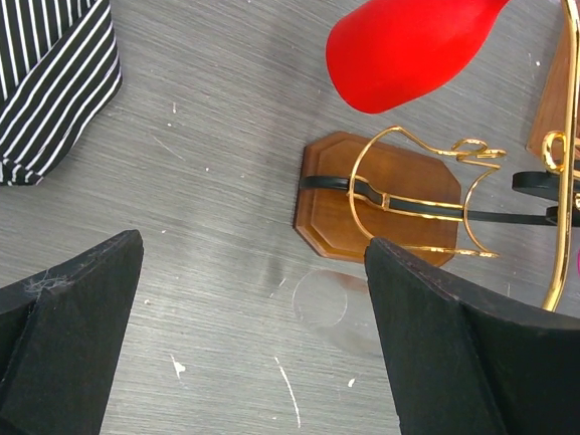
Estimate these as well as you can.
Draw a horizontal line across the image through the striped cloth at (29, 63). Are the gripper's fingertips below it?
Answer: yes
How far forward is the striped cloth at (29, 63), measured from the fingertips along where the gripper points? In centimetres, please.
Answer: 20.4 centimetres
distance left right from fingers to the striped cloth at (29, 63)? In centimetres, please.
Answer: 18.7 centimetres to the left
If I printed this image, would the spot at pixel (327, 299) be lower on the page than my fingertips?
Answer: yes
